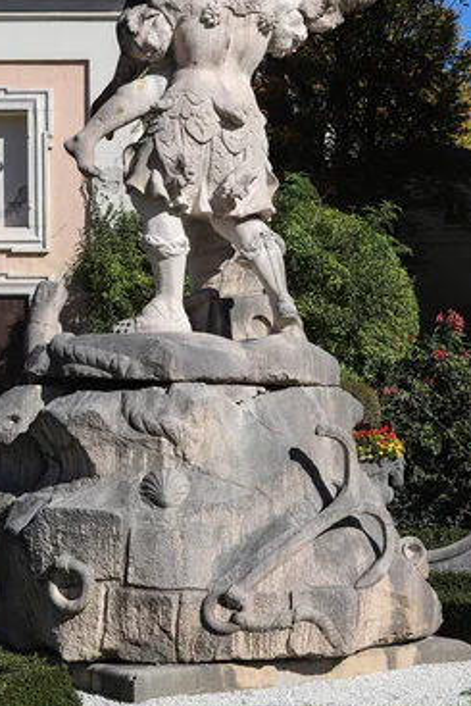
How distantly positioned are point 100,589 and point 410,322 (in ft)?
48.8

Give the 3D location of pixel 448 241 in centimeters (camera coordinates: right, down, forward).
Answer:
(347, -181, 3125)

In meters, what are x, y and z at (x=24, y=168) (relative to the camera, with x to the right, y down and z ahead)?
(-2.78, -2.43, 25.24)

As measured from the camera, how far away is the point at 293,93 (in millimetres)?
29790

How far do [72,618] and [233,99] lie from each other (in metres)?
3.06

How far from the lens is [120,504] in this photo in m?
9.64

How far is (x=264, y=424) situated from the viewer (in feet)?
33.3

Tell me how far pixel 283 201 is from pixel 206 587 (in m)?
14.7

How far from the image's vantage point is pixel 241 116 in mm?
10669

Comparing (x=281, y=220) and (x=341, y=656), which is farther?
(x=281, y=220)

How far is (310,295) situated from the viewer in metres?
23.0

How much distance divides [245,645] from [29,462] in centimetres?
177

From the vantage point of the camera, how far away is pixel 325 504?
33.2ft

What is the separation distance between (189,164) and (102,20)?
14819mm

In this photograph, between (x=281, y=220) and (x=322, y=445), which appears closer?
(x=322, y=445)

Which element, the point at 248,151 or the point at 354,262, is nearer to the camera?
the point at 248,151

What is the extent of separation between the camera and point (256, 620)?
951cm

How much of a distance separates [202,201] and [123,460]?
1.67 meters

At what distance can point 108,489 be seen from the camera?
9768 millimetres

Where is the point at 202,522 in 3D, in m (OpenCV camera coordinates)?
(-0.16, 0.84, 9.58)

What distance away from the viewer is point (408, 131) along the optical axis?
1216 inches
